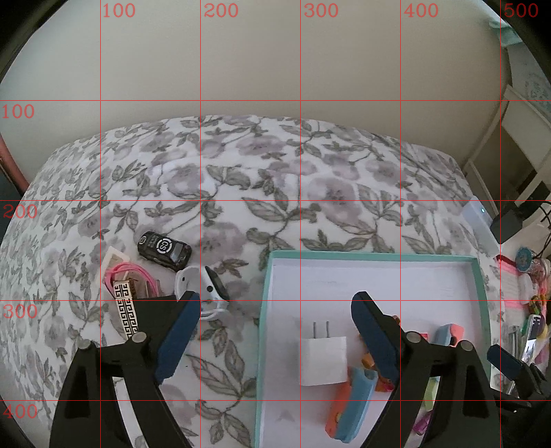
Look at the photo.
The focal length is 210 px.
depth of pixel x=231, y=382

16.2 cm

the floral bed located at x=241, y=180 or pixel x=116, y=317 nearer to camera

pixel x=116, y=317

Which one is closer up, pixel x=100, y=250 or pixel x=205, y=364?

pixel x=205, y=364

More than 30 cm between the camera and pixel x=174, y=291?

no

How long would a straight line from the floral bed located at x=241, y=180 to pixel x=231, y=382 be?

23.9 cm

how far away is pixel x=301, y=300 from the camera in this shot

20.2 cm

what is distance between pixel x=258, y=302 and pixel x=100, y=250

23.4 cm

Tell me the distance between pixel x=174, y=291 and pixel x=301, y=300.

13.4 cm

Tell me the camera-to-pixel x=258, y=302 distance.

20.4 cm

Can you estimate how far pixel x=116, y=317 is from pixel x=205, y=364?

12.2 cm

